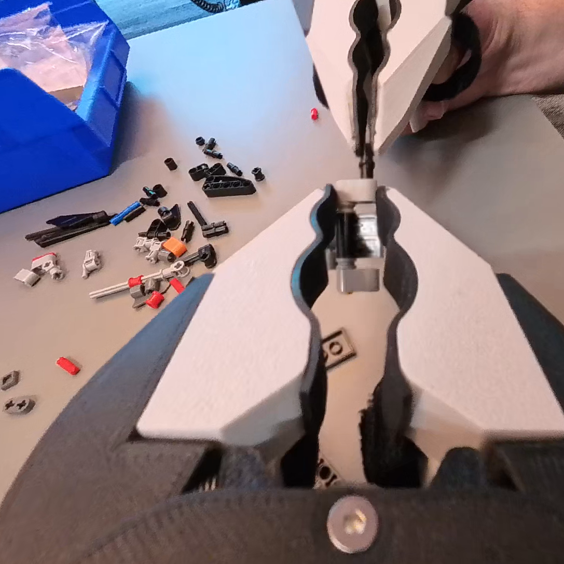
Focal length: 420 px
Q: Now find how far the surface at column 188, row 367 is from the surface at column 162, row 338. Round it. Say it as you would aloud.
A: one centimetre
Q: Say how much deeper the grey table near column 533, row 247 sits than the thin black pin near column 366, row 165. Round it. Say it as you would aloud.
A: six centimetres
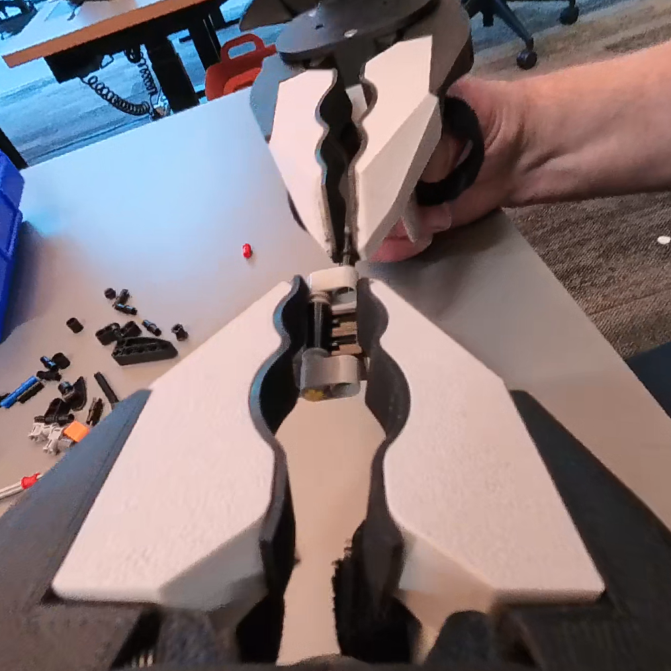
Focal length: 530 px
Q: Now find how far the surface at column 528, row 6 is from the surface at column 645, row 244. Round it. Say it as you would aloud.
A: one hundred sixty-nine centimetres
Q: Say how much deeper the surface at column 645, row 244 sits than the surface at column 441, row 579. Round it. Say it as you would aloud.
A: one hundred twenty-two centimetres
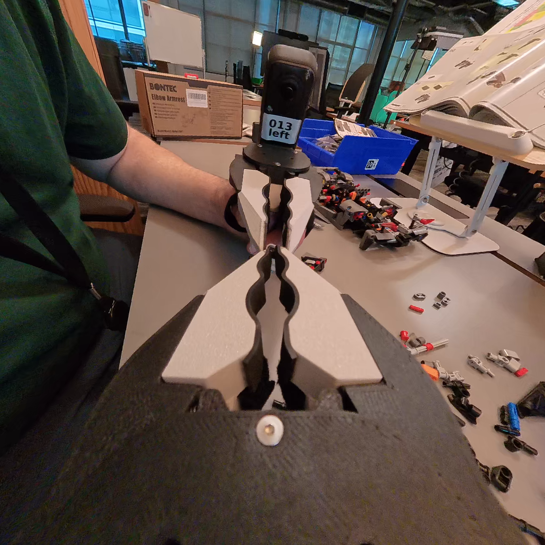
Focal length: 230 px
Q: Now find how far the chassis near column 365, row 212 is from the surface at column 439, row 186. Round it. Say it as you would aloud.
A: two hundred ninety-one centimetres
Q: Say how much deeper the surface at column 112, row 94 sits than the chassis near column 365, row 212. Round it. Say it as you would aloud.
A: four hundred twelve centimetres
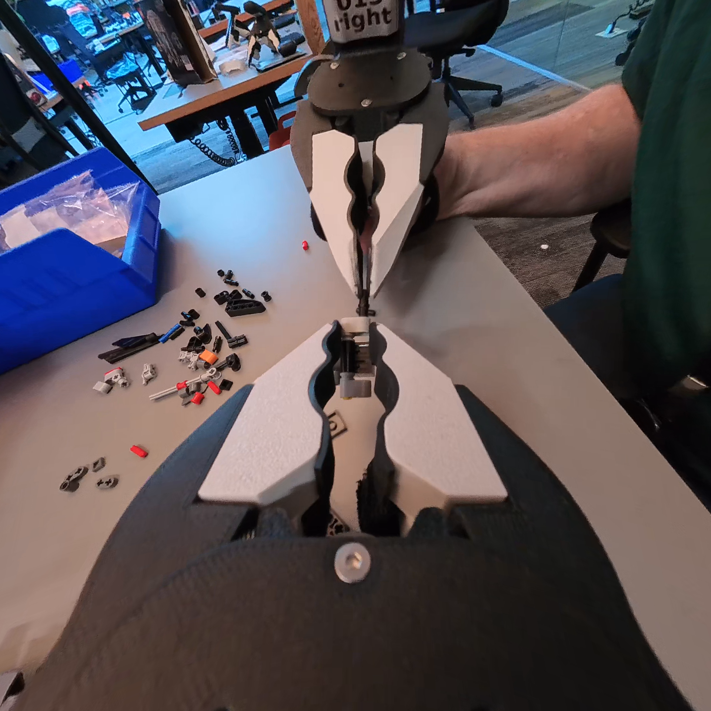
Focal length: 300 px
Q: Now find how far the thin black pin near column 363, row 306 is from the blue bin near column 77, row 277. Round it. Say it as you would aloud.
A: thirty centimetres
Q: Say how much deeper the blue bin near column 77, row 277 sits than the thin black pin near column 363, row 306. Round it. Say it as you would aloud.
A: thirteen centimetres
